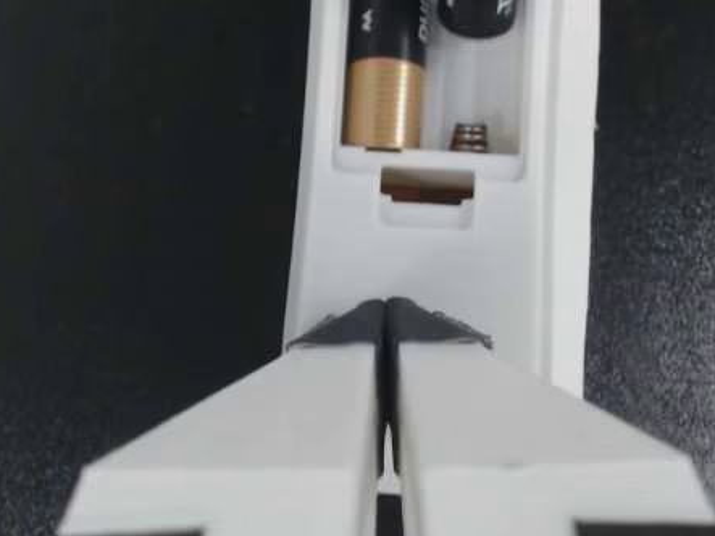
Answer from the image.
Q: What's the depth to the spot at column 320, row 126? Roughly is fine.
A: 6 in
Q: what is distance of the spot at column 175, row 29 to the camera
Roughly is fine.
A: 8 in
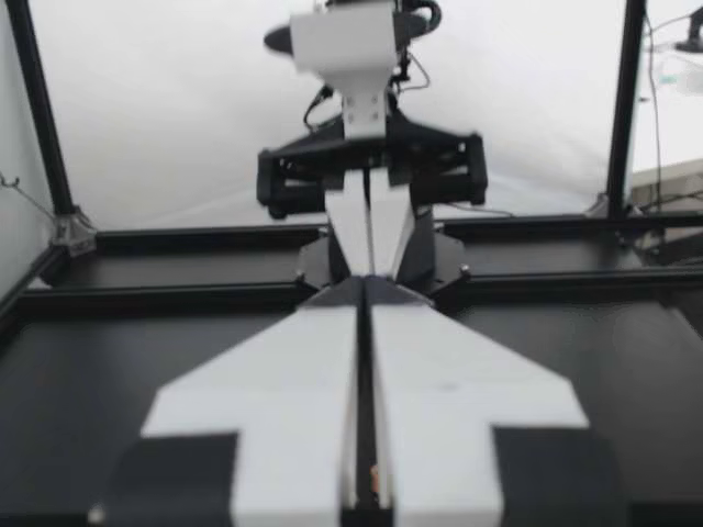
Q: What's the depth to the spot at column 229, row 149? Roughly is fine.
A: 36 in
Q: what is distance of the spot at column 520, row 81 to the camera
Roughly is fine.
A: 35 in
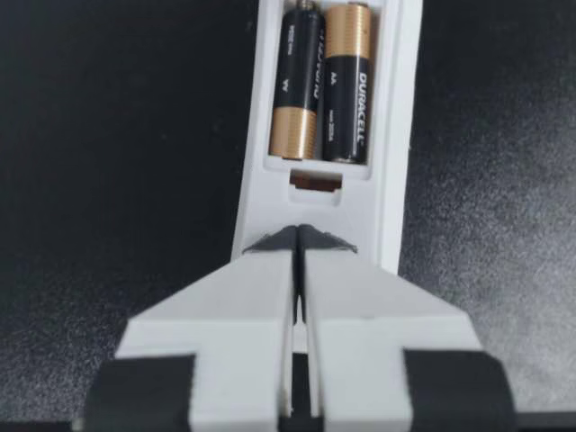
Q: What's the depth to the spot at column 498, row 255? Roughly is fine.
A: 7 in
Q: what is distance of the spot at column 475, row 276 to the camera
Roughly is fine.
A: 7 in
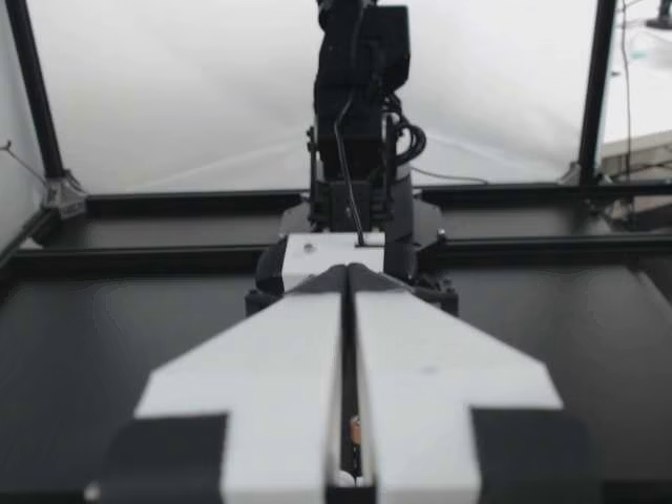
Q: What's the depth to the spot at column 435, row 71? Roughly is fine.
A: 35 in
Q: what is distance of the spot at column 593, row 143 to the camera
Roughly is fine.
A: 35 in
